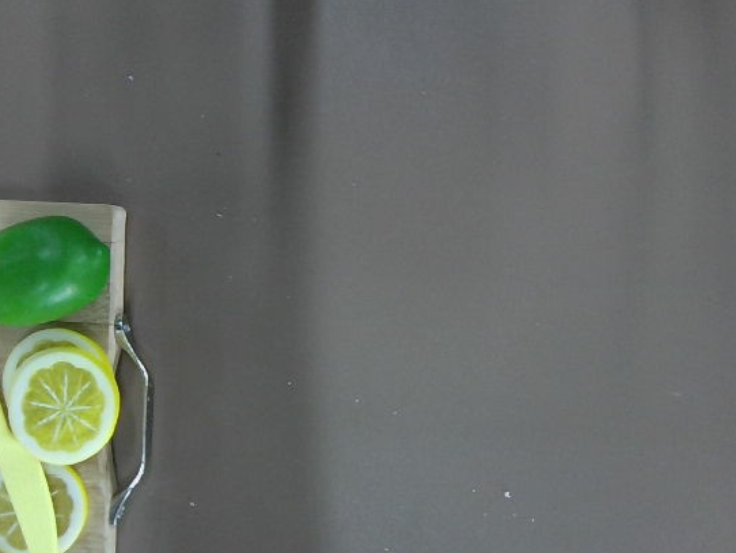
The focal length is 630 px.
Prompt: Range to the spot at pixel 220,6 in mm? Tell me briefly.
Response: Roughly 344 millimeters from the viewpoint.

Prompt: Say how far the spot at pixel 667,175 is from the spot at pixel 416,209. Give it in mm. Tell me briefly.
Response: Around 137 millimeters.

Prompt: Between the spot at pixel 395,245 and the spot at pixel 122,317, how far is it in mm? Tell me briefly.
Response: Around 157 millimeters.

